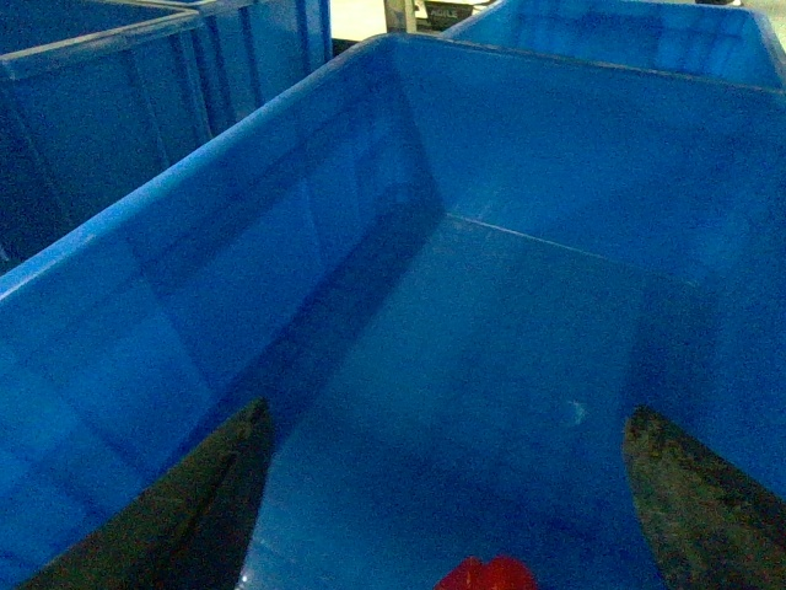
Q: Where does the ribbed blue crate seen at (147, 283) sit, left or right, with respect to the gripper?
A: It's left for the ribbed blue crate seen at (147, 283).
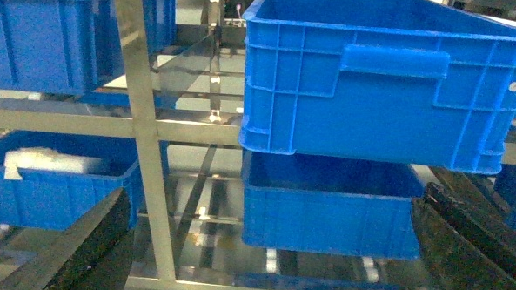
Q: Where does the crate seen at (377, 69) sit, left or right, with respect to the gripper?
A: It's right for the crate seen at (377, 69).
